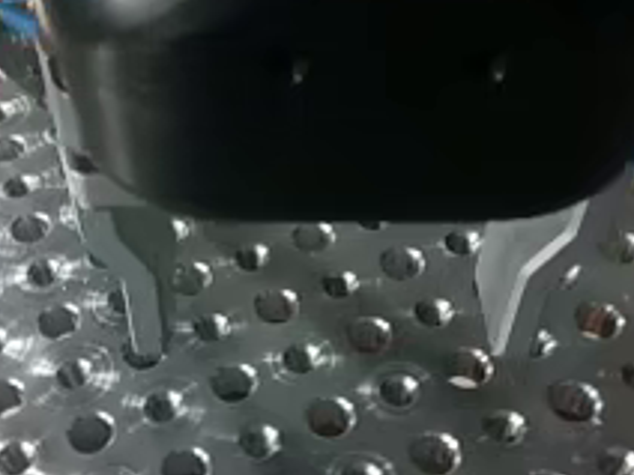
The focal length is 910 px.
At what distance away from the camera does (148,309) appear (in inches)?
6.15

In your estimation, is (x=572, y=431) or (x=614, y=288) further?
(x=614, y=288)

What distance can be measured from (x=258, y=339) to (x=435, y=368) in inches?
1.38

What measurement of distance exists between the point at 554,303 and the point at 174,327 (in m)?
0.076

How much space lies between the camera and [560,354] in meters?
0.177

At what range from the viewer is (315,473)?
161 millimetres

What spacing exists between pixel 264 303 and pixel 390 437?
0.041m

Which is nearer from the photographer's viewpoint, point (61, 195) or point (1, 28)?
point (61, 195)

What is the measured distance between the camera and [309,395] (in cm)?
17.1

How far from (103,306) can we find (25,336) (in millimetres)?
17

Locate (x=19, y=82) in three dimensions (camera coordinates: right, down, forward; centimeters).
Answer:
(-7.7, -4.0, 23.6)

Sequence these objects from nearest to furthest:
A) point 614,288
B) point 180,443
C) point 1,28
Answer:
point 180,443 → point 614,288 → point 1,28

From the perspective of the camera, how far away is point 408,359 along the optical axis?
0.579 ft

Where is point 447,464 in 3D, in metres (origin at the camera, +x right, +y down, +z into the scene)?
(0.024, 0.041, 0.164)

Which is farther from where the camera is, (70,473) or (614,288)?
(614,288)

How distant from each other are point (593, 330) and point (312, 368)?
0.188 feet

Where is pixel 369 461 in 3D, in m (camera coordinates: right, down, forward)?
(0.009, 0.040, 0.162)

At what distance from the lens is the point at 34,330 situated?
0.601ft

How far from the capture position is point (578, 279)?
0.620ft

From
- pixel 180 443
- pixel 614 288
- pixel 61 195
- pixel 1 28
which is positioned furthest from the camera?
pixel 1 28

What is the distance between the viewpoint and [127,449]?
165 mm

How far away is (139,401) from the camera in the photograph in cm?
17.1
